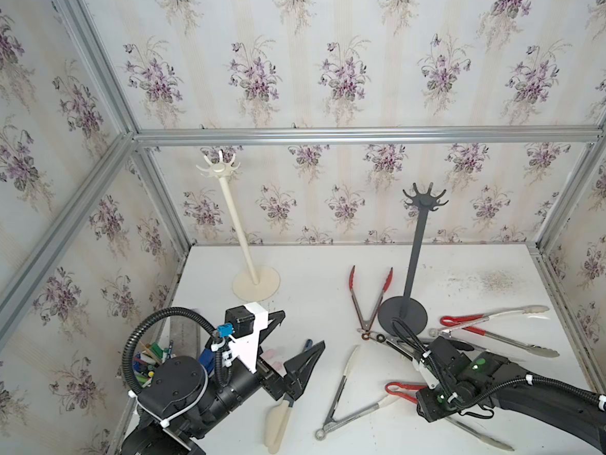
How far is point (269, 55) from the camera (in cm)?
85.4
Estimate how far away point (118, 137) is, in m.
0.92
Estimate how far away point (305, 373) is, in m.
0.55
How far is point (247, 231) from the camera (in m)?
1.23
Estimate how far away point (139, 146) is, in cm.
95.4
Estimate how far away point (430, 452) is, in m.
0.84
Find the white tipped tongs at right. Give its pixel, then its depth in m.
(526, 311), 1.067 m
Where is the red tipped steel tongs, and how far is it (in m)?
(366, 324), 1.024 m
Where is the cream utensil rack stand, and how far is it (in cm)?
(254, 285), 111.8 cm
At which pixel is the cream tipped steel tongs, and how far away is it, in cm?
(330, 422), 85.1 cm
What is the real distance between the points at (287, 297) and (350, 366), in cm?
29.2
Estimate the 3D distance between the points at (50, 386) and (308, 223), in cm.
76.4
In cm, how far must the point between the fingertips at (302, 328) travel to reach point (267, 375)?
10.9
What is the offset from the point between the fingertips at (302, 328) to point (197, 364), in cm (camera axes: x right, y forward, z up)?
-10.3, -14.9, -2.3
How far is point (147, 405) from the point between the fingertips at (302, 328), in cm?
23.8
